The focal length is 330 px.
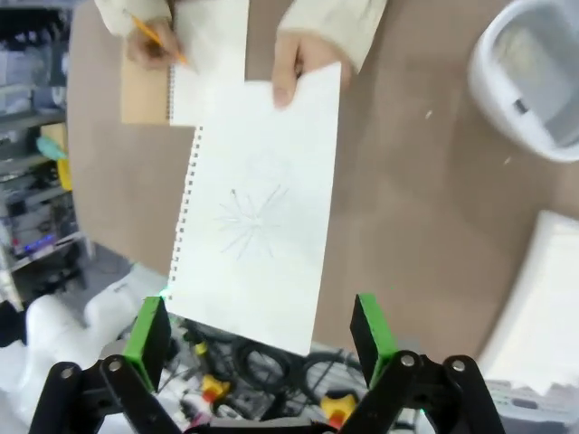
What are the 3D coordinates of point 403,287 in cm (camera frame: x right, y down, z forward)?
(15.6, 8.6, 43.0)

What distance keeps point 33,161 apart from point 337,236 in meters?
2.231

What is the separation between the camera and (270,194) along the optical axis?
0.802 ft

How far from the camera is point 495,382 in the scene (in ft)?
1.260

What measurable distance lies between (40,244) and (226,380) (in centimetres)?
242.2

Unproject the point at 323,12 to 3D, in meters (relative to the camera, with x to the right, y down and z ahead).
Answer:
(0.030, -0.190, 0.251)

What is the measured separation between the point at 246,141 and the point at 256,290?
11.9cm

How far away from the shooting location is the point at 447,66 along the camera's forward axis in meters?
0.313

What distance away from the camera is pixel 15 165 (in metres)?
1.591

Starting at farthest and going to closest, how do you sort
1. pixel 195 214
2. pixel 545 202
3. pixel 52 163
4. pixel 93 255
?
pixel 93 255, pixel 52 163, pixel 545 202, pixel 195 214

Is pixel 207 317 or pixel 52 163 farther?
pixel 52 163

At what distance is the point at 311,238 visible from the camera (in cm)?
22.6

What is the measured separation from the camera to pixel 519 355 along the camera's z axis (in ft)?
1.154

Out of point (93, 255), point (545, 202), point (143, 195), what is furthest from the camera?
point (93, 255)

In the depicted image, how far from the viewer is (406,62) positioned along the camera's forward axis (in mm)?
332

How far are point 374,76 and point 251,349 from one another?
2.283 feet

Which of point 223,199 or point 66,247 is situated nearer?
point 223,199

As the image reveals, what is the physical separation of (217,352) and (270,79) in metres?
0.731

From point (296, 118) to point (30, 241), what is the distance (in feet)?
10.145

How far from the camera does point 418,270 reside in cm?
41.2

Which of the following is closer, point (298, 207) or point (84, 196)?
point (298, 207)

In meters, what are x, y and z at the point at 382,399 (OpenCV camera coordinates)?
(0.026, 0.049, 0.081)

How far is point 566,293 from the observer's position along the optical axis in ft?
0.976
